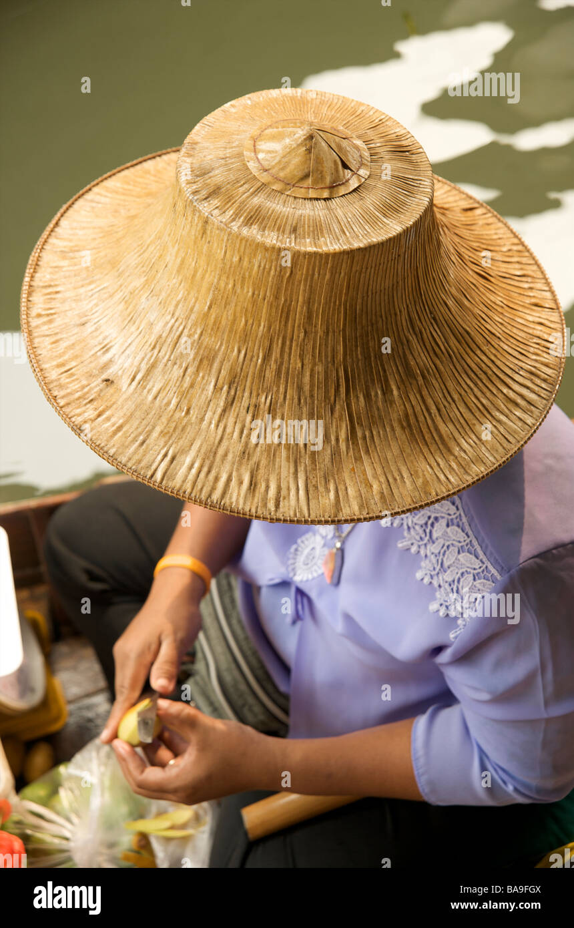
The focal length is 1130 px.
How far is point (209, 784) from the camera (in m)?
1.113
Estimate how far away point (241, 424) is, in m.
0.818
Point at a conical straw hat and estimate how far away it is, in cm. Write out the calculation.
Location: (292, 319)
Endpoints: (25, 278), (563, 360)
Span in pixels = √((563 - 25)² + (360 - 278)²) = 544 px
True span ≈ 39.7 cm
Distance = focal length · true span / span in pixels = 1130 · 39.7 / 544 = 82.5 cm
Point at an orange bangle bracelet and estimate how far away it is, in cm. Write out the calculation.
Location: (185, 563)
Endpoints: (159, 559), (211, 575)
Span in pixels = √((211 - 159)² + (575 - 559)²) = 54 px
True span ≈ 5.9 cm
Distance = focal length · true span / span in pixels = 1130 · 5.9 / 54 = 123.5 cm
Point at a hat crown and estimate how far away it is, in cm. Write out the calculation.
Location: (305, 173)
Endpoints: (179, 159), (433, 188)
Span in pixels = √((433 - 179)² + (188 - 159)²) = 256 px
True span ≈ 18.3 cm
Distance = focal length · true span / span in pixels = 1130 · 18.3 / 256 = 80.8 cm
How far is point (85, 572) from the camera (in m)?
1.348
